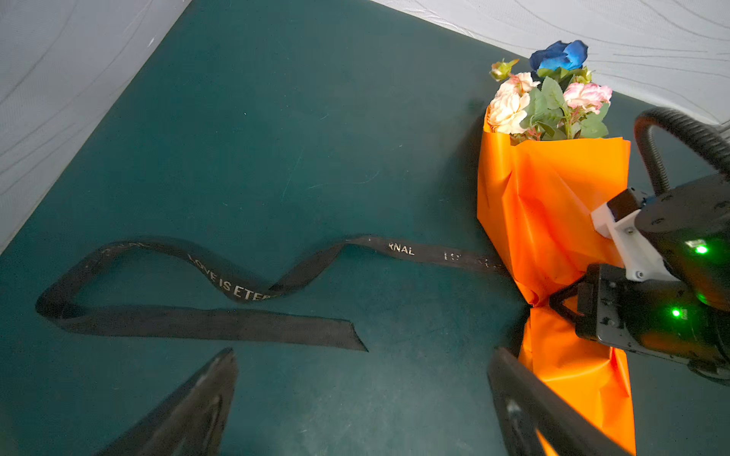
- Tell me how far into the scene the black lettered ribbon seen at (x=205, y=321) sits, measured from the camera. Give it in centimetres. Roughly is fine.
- Roughly 25 centimetres from the viewpoint.
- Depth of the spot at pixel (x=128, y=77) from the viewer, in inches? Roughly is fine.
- Close to 13 inches.
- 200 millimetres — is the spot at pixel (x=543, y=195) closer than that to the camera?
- No
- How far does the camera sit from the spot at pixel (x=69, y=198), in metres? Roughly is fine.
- Roughly 0.26 metres.
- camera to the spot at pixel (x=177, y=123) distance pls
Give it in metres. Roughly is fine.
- 0.32 metres, roughly.
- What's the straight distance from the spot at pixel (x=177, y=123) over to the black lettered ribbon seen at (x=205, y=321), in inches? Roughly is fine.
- Best guess: 9 inches.
